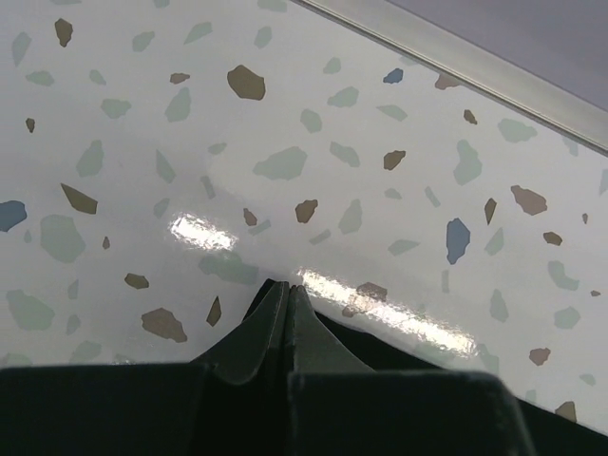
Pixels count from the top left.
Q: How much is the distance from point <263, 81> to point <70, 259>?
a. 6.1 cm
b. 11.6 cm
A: b
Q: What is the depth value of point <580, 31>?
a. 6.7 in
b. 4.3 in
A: a
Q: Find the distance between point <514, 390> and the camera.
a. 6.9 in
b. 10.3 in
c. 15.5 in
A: a
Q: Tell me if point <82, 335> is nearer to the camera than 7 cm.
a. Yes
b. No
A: b
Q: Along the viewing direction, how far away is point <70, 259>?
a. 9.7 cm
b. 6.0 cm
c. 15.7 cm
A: c
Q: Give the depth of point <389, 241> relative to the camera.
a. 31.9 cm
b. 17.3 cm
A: b
